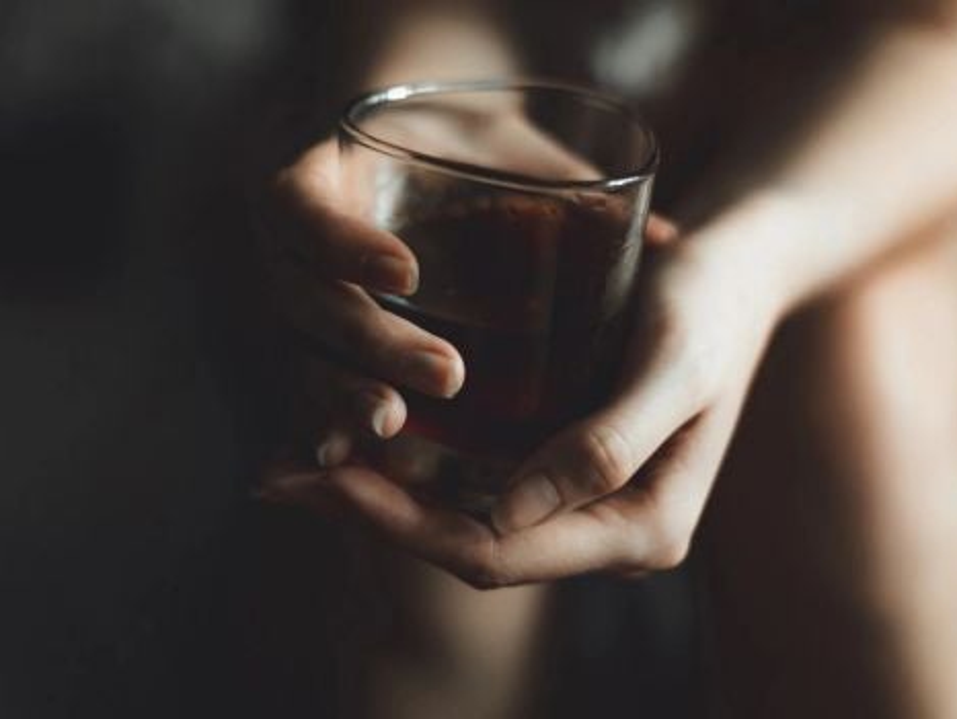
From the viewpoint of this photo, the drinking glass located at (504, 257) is 44cm away.
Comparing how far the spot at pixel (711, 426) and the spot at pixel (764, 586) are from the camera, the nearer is the spot at pixel (711, 426).
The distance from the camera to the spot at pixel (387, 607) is 56cm.
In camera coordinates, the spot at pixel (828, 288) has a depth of 56cm.
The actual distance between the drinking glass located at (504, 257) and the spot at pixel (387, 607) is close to 16cm.
